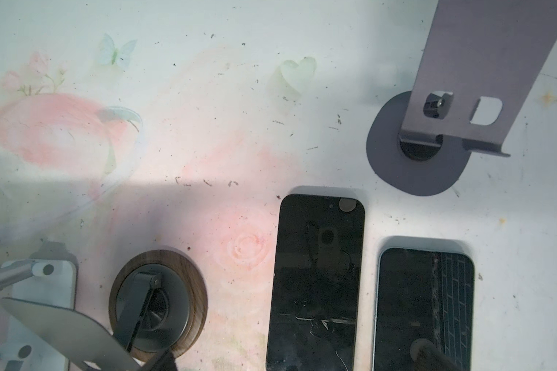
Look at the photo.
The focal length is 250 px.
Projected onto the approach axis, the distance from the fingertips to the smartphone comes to 3.2 inches.
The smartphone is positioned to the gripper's right.
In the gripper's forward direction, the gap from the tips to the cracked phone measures 3.8 inches.
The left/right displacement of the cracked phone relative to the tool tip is 0.8 inches right.
